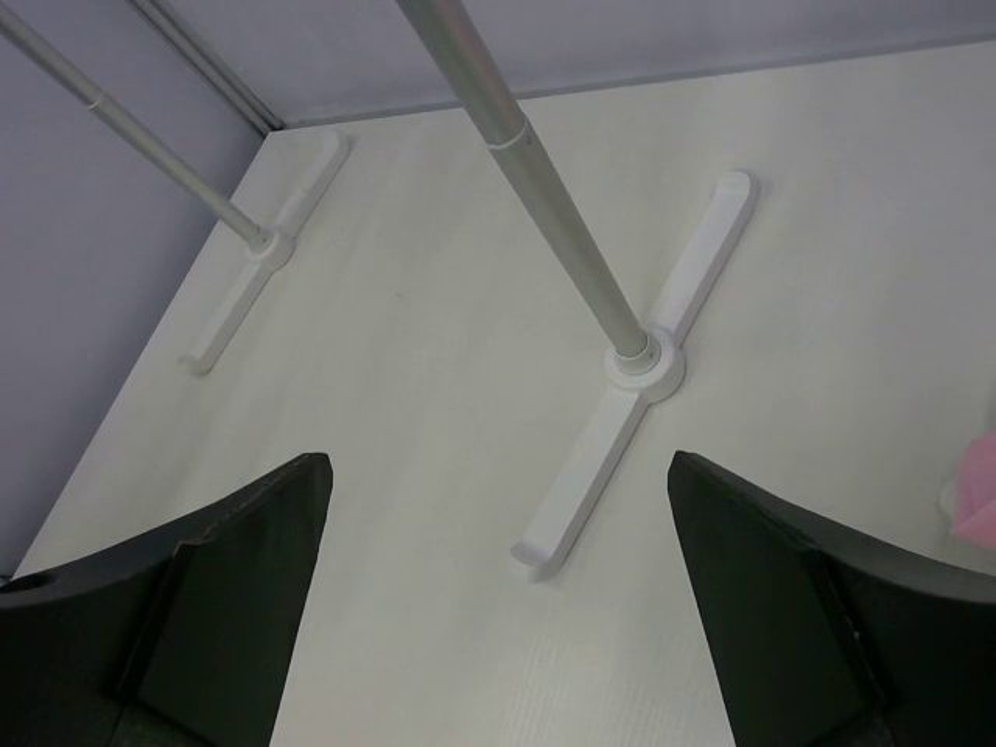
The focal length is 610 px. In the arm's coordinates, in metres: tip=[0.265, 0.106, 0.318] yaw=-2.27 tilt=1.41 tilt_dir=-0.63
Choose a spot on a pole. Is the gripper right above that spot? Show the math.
Pole: pixel (582, 260)
Where the gripper would land: (702, 627)
Error right in the picture ≈ -0.013 m
Error up in the picture ≈ 0.183 m
Picture right, in the arm's axes = (cos(yaw), sin(yaw)) = (cos(-2.27), sin(-2.27)) = (-0.644, -0.765)
Picture up, in the arm's axes = (-sin(yaw), cos(yaw)) = (0.765, -0.644)
Move = error right · picture right + error up · picture up = -0.013 · (-0.644, -0.765) + 0.183 · (0.765, -0.644) = (0.148, -0.108) m
Goal = tip + move = (0.265, 0.106) + (0.148, -0.108) = (0.413, -0.002) m
Distance to move = √(0.148² + (-0.108)²) = 0.183 m
Lined up (within 0.02 m)? 0.183 ≥ 0.02, so no
